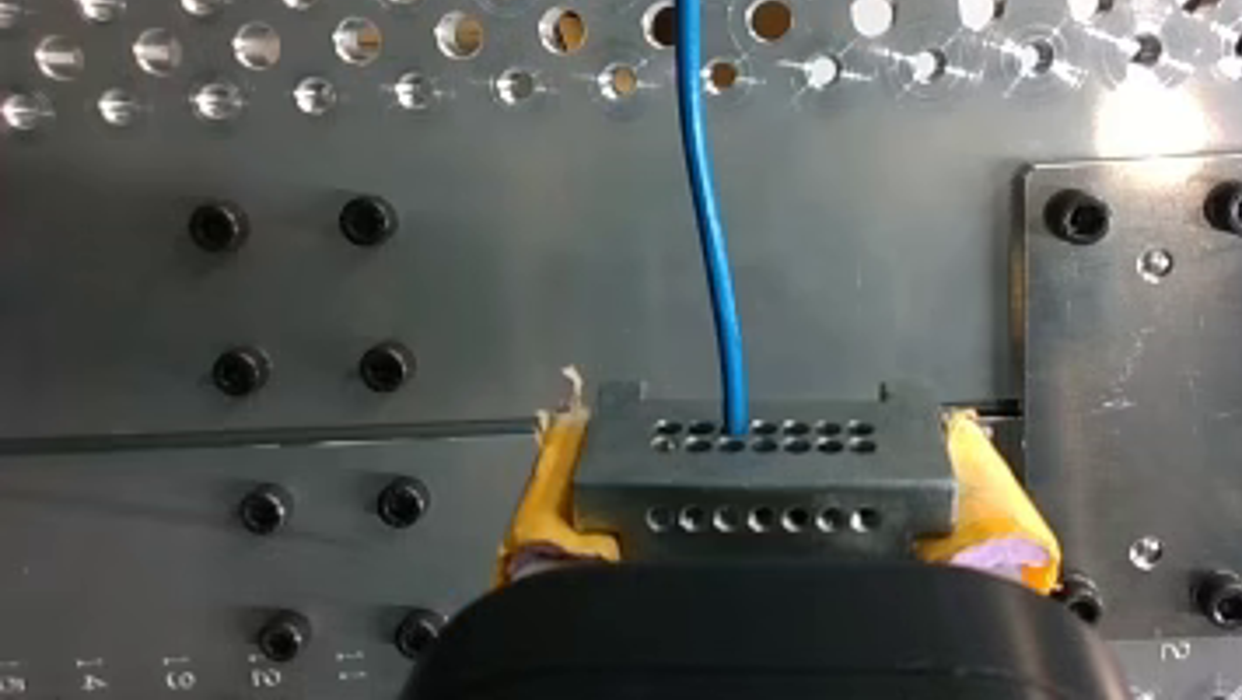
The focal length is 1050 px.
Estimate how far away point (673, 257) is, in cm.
21.3
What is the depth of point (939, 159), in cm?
20.7
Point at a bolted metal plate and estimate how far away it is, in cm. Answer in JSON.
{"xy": [1152, 306], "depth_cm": 20.7}
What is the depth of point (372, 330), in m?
0.219
